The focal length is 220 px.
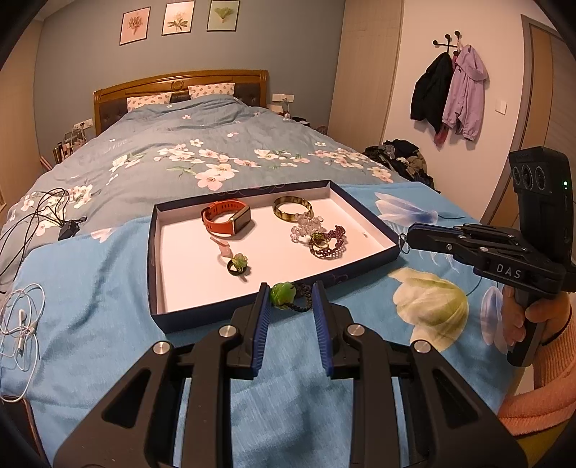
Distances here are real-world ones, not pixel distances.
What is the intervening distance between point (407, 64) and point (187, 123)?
184.3 centimetres

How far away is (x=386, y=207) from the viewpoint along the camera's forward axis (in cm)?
39.7

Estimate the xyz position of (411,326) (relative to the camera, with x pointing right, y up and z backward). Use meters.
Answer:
(0.129, -0.101, -0.197)

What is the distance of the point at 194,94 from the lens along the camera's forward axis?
156.6cm

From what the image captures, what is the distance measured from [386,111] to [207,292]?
7.069 feet

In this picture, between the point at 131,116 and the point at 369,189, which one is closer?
the point at 369,189

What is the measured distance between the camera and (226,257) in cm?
25.3

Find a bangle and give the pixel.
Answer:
(292,206)

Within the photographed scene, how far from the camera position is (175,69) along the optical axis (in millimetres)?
1465

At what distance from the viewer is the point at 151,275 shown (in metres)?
0.183

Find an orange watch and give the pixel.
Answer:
[225,218]

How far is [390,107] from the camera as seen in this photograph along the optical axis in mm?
1657

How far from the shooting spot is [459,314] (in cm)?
20.5

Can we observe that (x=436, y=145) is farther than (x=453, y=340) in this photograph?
Yes

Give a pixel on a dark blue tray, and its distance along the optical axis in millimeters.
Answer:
[201, 322], 176 millimeters

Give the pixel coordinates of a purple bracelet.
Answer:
(328, 245)

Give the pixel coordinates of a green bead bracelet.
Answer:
(284, 296)

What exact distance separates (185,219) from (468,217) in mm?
617

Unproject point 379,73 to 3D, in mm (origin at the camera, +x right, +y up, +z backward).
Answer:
(856, 1537, -1607)

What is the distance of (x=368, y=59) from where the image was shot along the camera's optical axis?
5.409ft

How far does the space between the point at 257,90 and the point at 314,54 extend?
32.90 inches

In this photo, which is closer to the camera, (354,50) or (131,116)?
(131,116)

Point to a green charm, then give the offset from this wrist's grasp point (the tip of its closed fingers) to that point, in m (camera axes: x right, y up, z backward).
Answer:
(237,264), offset (-0.055, 0.002, -0.093)
